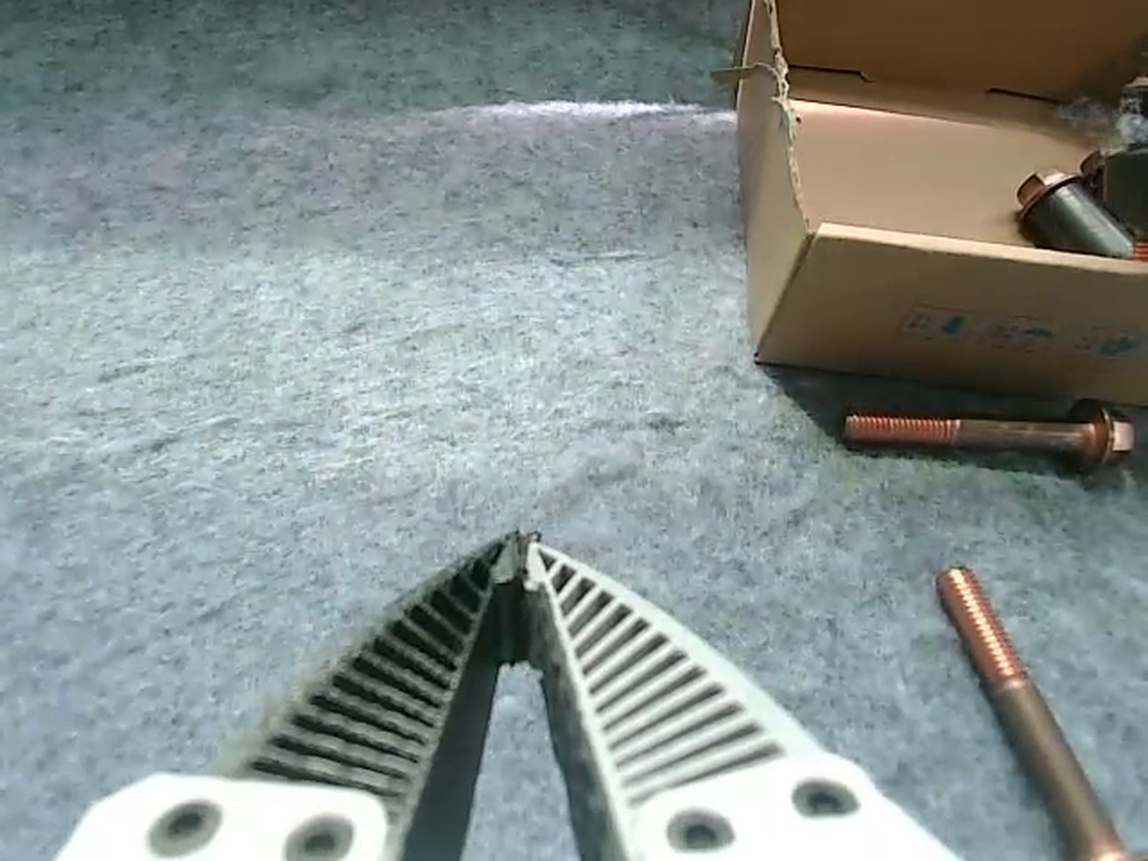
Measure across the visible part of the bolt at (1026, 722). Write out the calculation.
Physical size ≈ 1.0 cm
Opposite edges: (1008, 733), (1048, 710)
Size in the image = √((1048 − 1008)² + (733 − 710)²) = 46 px
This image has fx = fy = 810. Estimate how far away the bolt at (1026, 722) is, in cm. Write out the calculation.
Depth = focal length × physical size ÷ size in the image = 810 × 1.0 ÷ 46 = 17.6 cm
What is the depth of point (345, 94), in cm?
28.8
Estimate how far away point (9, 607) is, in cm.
18.1
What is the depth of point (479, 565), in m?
0.124
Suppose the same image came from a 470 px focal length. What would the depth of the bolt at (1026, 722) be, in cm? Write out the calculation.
Depth = focal length × physical size ÷ size in the image = 470 × 1.0 ÷ 46 = 10.2 cm
